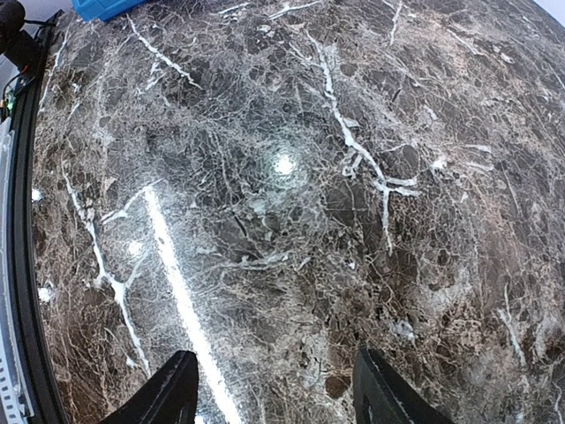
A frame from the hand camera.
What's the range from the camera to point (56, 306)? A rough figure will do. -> The z-distance from the camera to point (56, 306) is 225 millimeters.
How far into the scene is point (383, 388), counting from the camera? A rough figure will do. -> The distance from the camera to point (383, 388) is 68 millimeters.
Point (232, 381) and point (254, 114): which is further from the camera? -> When point (232, 381) and point (254, 114) are compared by camera distance, the farther is point (254, 114).
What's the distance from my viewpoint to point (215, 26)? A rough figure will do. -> The distance between the camera and point (215, 26) comes out to 301 millimeters.
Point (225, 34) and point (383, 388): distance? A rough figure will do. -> The distance from point (225, 34) to point (383, 388) is 339 millimeters.
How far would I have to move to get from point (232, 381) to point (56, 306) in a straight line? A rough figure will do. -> From point (232, 381) to point (56, 306) it is 186 millimeters.
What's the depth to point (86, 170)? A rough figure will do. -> From the lens, point (86, 170) is about 268 millimeters away.
